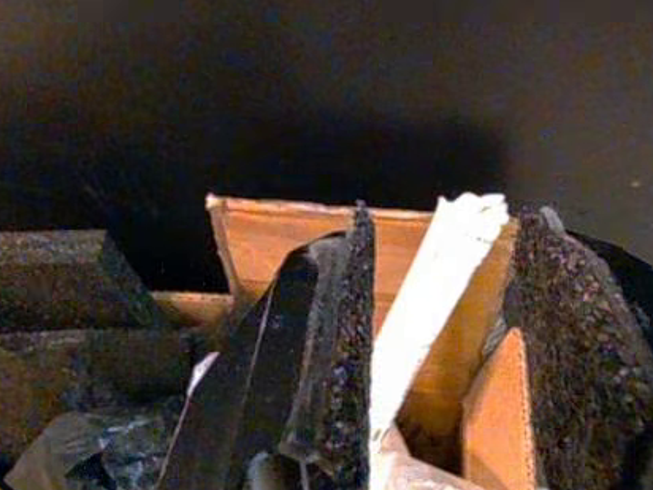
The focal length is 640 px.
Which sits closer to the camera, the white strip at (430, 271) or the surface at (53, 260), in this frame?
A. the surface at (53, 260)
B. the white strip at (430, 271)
B

